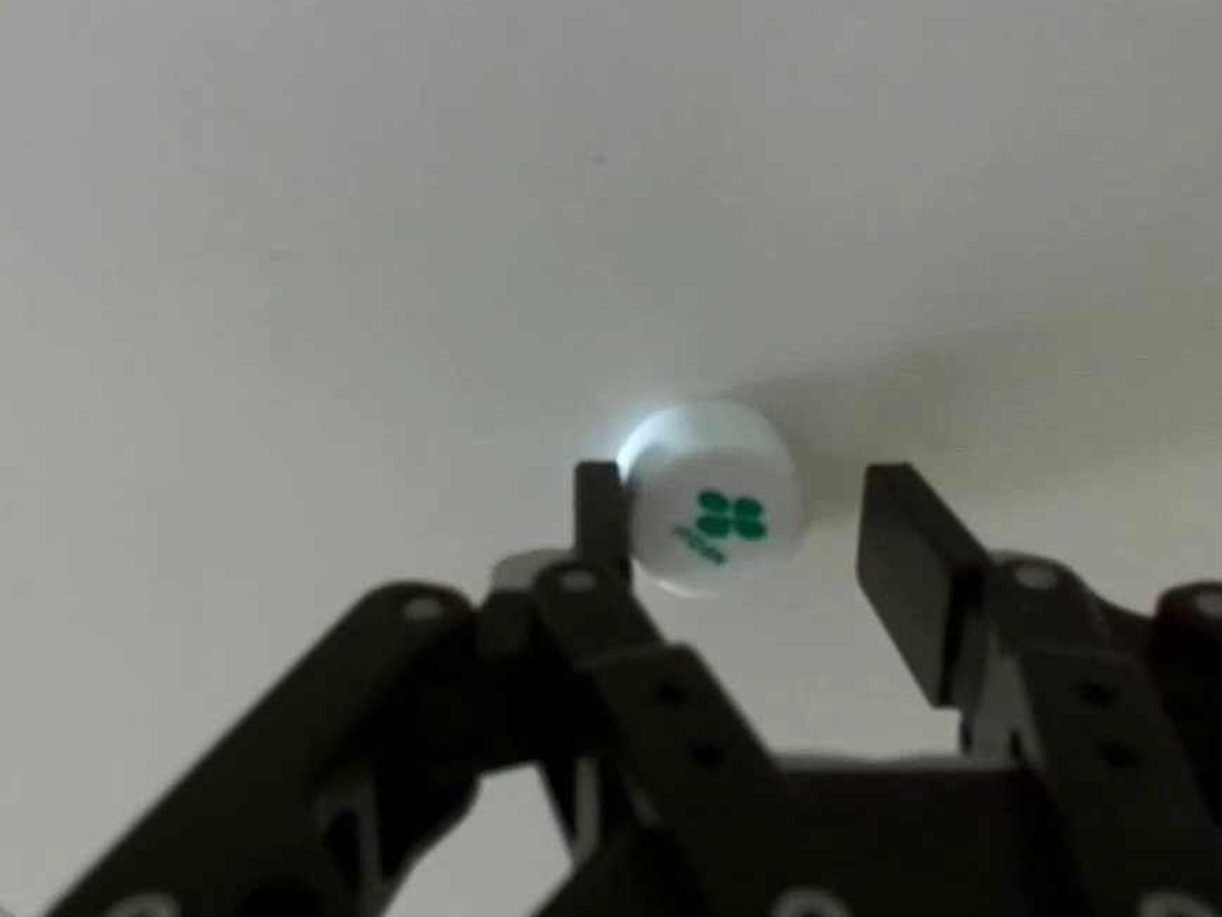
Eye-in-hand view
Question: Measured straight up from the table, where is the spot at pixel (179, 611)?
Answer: 0.0 centimetres

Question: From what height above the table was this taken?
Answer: 15.5 centimetres

